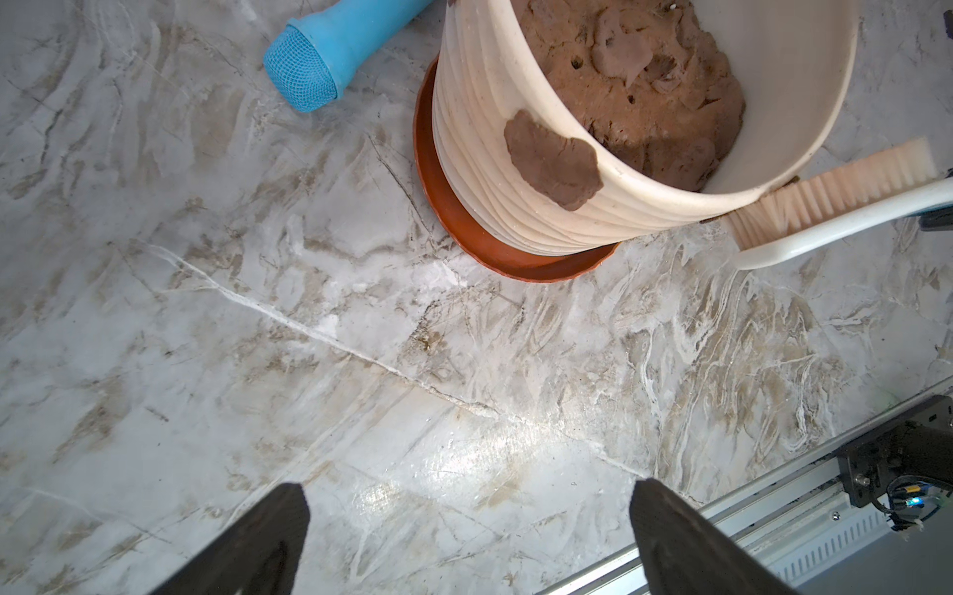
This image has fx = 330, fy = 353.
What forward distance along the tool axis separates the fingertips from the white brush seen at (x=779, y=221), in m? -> 0.091
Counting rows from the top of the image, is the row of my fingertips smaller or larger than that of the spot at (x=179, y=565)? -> smaller
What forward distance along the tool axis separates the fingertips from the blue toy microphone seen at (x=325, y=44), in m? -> 0.220
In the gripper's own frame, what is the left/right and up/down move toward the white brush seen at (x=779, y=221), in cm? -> 14.2 right, then 5.3 up
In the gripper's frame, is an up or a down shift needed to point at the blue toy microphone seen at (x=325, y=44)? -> up
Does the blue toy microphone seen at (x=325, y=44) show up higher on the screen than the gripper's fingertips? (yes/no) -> yes
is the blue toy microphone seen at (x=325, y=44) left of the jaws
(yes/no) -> yes
